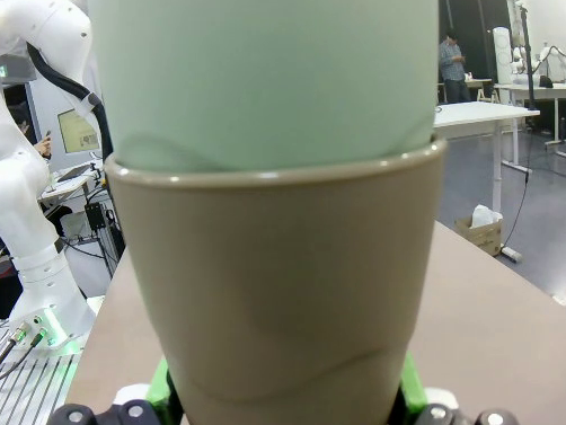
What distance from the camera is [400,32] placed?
6.4cm

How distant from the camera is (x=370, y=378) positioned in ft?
0.29

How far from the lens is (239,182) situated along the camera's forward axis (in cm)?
6.4

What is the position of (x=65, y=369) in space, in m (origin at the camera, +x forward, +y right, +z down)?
(0.666, -0.420, 0.304)

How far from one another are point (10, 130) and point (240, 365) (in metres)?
0.80

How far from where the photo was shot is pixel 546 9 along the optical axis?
4338mm

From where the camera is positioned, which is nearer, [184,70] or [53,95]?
[184,70]

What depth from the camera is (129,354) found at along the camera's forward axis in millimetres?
474

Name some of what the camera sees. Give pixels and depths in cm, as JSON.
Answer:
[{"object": "brown cup", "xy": [273, 318], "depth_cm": 7.4}]

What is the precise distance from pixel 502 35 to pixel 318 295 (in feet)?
16.62

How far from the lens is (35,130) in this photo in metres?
5.08

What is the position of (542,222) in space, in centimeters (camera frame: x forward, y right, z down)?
(269.0, 201.4, 6.2)

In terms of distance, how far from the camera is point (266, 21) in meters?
0.06

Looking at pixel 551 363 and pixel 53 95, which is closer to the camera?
pixel 551 363

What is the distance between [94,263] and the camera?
93.27 inches

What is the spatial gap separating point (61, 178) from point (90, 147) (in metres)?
0.43

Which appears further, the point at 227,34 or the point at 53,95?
the point at 53,95

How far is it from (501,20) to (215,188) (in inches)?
259.69
